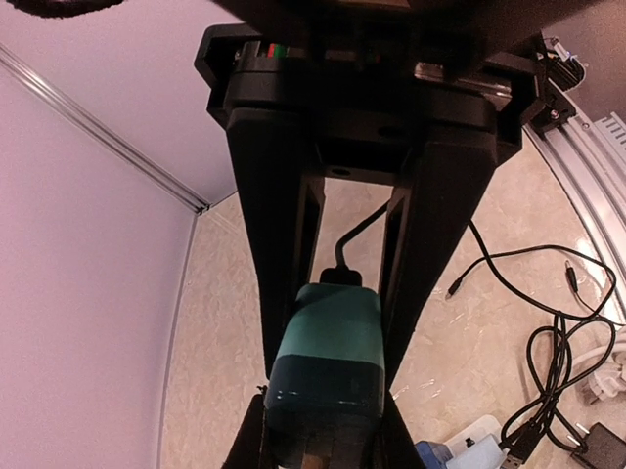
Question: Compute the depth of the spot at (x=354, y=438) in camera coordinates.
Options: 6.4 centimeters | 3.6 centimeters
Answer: 6.4 centimeters

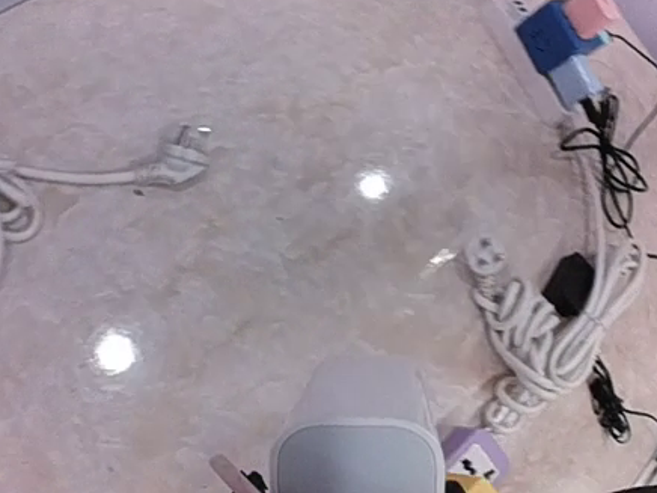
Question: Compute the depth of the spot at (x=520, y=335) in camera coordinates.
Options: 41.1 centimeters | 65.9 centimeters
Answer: 41.1 centimeters

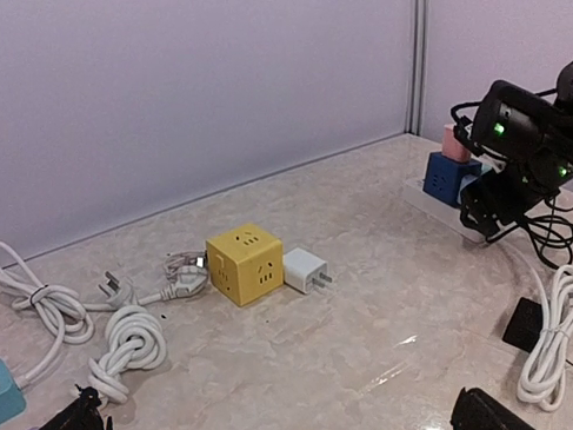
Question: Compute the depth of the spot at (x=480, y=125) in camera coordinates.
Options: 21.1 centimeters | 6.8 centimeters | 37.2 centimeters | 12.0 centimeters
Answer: 37.2 centimeters

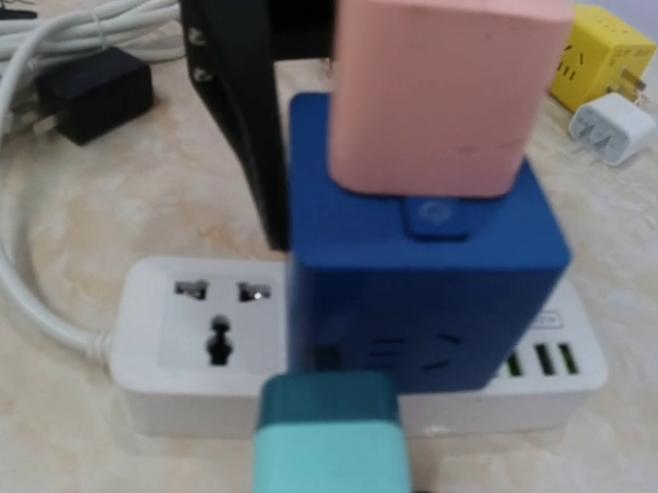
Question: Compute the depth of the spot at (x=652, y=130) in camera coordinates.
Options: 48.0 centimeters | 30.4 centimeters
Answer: 30.4 centimeters

